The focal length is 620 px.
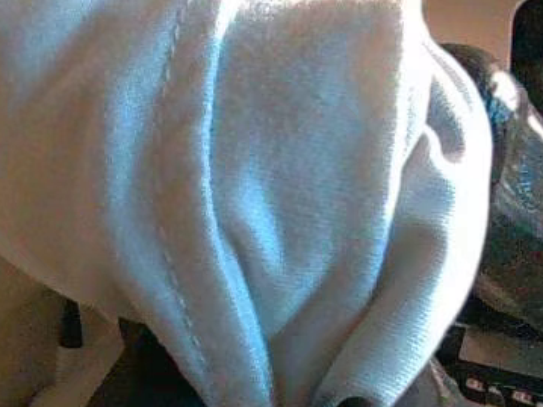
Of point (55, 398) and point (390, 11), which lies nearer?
point (390, 11)

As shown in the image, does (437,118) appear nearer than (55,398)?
Yes

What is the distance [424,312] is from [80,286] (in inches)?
1.51

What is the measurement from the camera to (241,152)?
0.203 feet

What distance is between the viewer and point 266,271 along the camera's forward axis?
0.063 m

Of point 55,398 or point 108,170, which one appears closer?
point 108,170

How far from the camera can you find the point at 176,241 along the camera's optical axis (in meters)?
0.061

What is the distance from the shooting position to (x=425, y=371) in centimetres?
6.7

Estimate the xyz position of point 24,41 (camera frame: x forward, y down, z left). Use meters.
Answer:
(0.071, -0.019, 0.029)

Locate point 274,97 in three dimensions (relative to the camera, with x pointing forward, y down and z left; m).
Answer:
(0.064, -0.011, 0.000)

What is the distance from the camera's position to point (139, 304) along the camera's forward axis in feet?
0.207

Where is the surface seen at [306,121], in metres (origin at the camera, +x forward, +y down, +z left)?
(0.064, -0.008, -0.003)

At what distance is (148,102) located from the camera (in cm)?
6.3

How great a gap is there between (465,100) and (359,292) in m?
0.026

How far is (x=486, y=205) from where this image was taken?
7.7 cm

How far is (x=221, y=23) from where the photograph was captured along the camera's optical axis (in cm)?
6.5

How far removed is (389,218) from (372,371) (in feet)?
0.052

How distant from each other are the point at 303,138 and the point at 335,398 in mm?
27

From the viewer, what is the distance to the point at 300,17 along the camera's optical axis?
0.217ft
